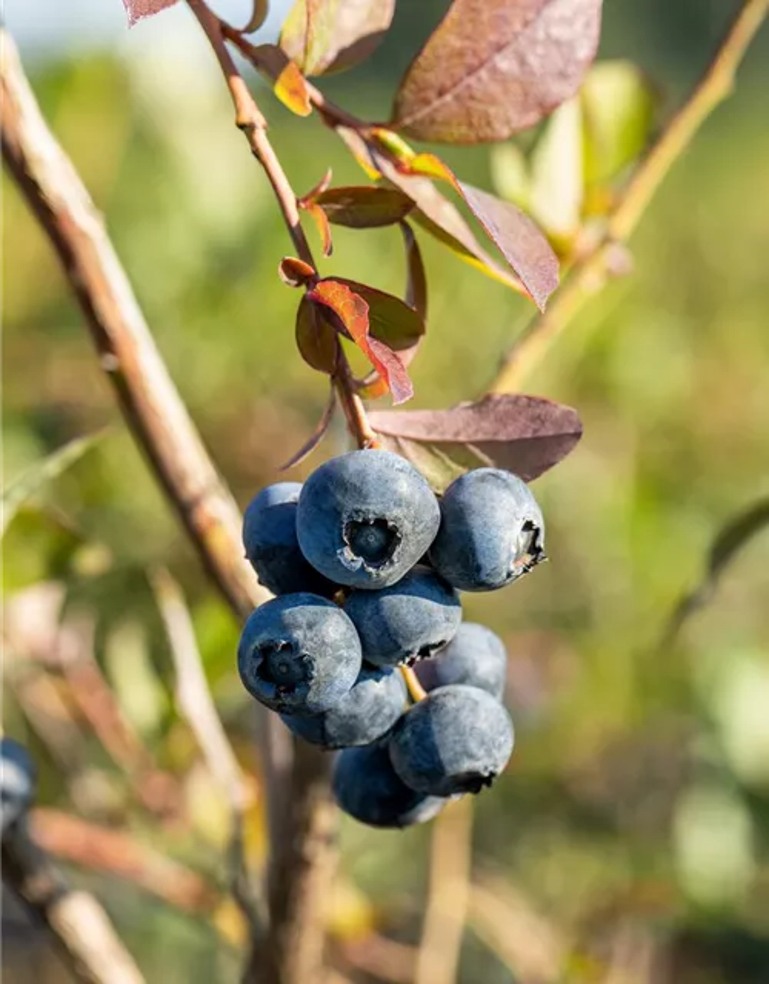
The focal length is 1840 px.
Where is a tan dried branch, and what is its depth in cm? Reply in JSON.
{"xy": [208, 731], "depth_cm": 31.1}
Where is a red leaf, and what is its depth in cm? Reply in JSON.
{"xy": [485, 434], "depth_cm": 21.1}
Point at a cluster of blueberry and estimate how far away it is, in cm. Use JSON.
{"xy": [383, 620], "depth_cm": 20.1}
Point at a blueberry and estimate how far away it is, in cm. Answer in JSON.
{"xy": [366, 518], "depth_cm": 19.1}
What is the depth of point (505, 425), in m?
0.212
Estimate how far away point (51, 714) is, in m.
0.392
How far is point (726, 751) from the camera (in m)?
0.465
